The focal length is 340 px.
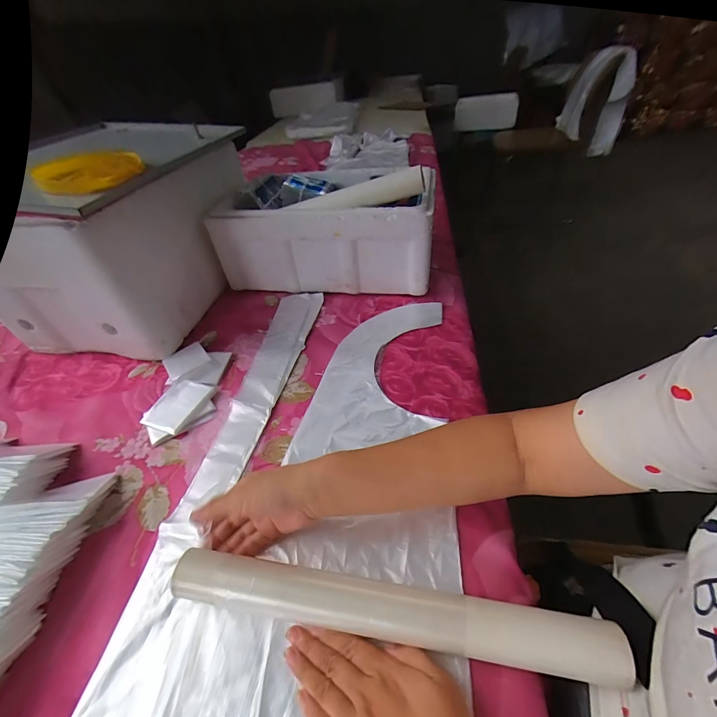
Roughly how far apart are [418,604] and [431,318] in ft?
1.34

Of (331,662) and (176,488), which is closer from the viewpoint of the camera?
(331,662)

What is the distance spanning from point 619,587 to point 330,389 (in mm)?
365

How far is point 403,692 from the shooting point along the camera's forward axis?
0.793ft

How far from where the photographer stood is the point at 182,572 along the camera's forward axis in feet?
1.00

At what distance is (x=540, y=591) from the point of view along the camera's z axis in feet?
1.21

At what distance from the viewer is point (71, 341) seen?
0.56 metres

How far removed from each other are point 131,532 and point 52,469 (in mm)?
142

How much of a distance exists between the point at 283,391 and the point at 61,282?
0.33 m

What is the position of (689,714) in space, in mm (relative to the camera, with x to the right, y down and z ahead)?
(166, 178, 170)

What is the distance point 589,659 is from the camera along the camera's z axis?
243 millimetres

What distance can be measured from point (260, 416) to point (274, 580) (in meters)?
0.20

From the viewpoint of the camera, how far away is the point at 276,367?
0.52 meters

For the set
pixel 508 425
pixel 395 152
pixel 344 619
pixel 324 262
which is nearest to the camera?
pixel 344 619

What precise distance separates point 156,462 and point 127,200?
1.117 feet

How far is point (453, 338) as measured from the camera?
21.39 inches

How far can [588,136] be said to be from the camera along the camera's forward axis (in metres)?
2.18

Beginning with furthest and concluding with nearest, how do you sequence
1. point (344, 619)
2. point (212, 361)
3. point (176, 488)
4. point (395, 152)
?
1. point (395, 152)
2. point (212, 361)
3. point (176, 488)
4. point (344, 619)

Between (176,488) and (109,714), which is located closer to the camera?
(109,714)

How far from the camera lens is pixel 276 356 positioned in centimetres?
53.5

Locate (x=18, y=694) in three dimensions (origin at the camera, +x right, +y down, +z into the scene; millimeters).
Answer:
(-281, 277, 280)

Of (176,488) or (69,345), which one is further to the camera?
(69,345)

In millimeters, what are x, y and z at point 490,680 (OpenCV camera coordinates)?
(102, 250, 263)
